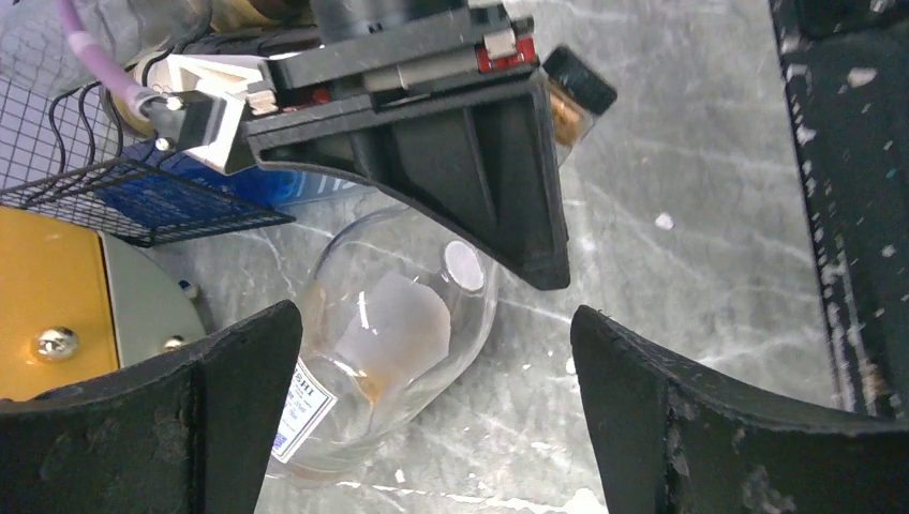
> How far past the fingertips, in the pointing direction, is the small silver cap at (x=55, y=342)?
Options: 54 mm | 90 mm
54 mm
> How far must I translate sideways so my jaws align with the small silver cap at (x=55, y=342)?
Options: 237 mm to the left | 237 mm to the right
237 mm to the left
